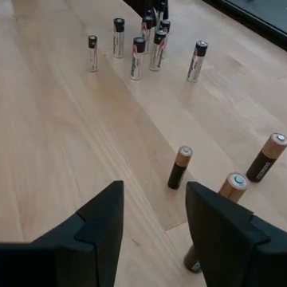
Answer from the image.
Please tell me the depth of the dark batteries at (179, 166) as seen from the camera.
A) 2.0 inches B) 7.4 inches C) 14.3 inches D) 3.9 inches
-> B)
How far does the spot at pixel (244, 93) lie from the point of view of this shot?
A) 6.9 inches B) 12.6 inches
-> B)
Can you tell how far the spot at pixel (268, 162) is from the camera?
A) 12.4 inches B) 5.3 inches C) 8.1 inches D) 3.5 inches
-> C)
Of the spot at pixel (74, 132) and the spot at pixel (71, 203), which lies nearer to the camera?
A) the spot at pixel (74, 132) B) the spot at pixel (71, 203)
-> B)
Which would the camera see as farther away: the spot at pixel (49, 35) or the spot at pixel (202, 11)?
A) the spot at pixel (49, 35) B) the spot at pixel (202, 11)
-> B)
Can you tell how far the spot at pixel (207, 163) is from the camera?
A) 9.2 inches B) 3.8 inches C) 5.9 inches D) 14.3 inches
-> A)
